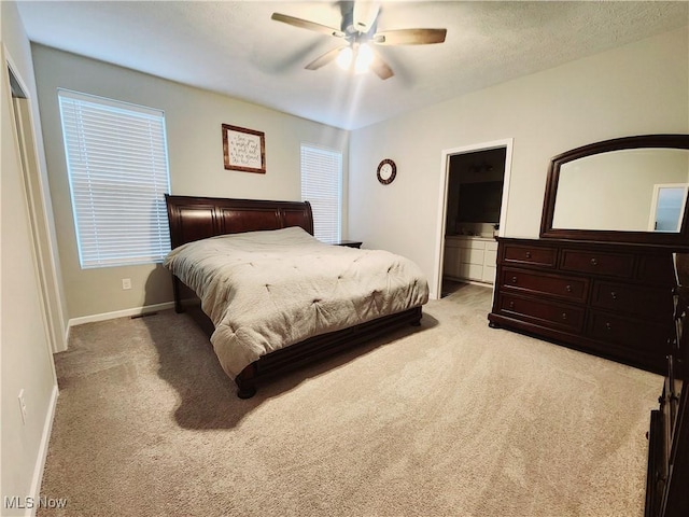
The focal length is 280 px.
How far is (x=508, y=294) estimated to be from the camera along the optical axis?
9.02ft

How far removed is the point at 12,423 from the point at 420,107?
4343 mm

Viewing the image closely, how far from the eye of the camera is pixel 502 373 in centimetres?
204

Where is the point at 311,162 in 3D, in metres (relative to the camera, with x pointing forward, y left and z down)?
(4.43, 0.53, -1.55)

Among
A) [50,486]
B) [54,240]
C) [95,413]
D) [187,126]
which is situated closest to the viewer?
[50,486]

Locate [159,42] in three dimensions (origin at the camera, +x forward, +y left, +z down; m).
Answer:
(2.36, 1.58, -1.84)

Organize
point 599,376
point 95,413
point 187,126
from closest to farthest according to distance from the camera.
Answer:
point 95,413 < point 599,376 < point 187,126

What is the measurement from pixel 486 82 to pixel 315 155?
2495 mm

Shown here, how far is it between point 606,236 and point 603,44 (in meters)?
1.59

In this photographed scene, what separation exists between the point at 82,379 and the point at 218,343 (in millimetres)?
1148

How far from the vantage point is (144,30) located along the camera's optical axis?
2.20 meters

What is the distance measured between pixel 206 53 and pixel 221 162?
125cm

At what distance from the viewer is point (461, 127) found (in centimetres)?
335

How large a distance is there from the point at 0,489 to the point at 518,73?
4251 millimetres

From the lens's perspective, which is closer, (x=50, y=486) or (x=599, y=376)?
(x=50, y=486)

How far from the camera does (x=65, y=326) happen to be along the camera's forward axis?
249cm

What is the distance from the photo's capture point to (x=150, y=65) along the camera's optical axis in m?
2.74

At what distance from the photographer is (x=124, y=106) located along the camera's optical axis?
286cm

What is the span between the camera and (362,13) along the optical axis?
5.72ft

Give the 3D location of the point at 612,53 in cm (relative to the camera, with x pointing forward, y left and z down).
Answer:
(234, -227, -174)

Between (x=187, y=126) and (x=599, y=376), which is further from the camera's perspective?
(x=187, y=126)

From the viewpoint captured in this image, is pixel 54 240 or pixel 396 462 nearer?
pixel 396 462

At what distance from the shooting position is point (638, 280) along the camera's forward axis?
2059 mm
